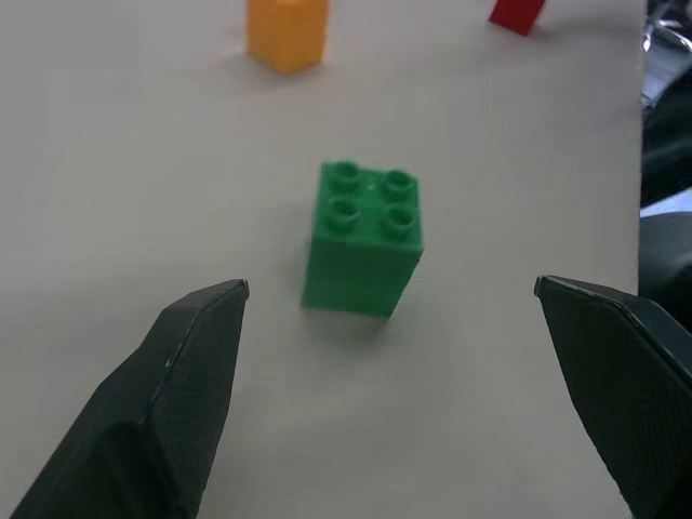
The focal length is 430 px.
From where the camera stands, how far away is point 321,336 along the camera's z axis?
12.9 centimetres

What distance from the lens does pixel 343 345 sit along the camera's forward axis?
128mm

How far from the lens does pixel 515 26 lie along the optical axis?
28.3 cm

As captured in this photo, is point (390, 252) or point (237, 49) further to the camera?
point (237, 49)

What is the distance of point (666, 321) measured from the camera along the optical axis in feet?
0.23

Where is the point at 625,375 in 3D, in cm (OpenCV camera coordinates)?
(4.7, 1.9, 7.1)

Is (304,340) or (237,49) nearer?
(304,340)

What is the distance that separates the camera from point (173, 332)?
0.07 m

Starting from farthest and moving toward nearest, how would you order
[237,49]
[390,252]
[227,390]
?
[237,49] > [390,252] > [227,390]

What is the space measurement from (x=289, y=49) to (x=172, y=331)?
0.584ft

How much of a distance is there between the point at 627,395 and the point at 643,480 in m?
0.01

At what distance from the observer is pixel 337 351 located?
0.416ft

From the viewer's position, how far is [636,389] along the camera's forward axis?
6.8 centimetres

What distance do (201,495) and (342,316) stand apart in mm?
72

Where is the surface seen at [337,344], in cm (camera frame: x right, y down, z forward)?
(-0.2, 2.5, 12.8)

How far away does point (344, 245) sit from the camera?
11.4cm

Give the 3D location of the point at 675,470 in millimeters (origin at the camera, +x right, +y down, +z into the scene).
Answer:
(47, 30, 61)

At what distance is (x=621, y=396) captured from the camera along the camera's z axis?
72 millimetres

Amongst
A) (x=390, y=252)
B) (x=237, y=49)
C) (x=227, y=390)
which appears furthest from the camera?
(x=237, y=49)

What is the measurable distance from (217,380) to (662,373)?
2.88 inches

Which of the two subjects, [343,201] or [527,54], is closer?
[343,201]
